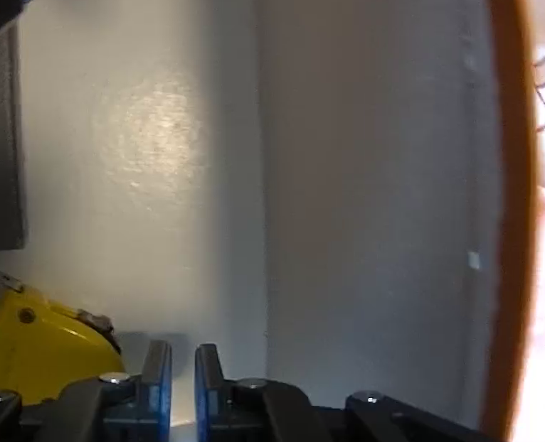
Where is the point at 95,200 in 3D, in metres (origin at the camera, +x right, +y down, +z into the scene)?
(-0.066, -0.008, 0.194)

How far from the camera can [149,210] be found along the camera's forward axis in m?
0.201

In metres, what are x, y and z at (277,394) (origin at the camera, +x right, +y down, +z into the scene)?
(0.002, 0.032, 0.096)

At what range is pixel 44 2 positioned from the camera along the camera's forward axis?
178 mm

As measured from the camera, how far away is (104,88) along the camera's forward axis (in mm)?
191

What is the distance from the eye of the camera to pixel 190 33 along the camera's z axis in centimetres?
20.0

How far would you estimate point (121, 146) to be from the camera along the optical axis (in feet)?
0.640

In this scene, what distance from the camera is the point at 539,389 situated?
20.6 cm

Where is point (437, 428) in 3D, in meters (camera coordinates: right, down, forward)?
(0.027, 0.032, 0.076)

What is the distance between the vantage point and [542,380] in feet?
0.676

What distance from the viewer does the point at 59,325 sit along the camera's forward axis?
0.586 ft

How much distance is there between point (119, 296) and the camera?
199 mm
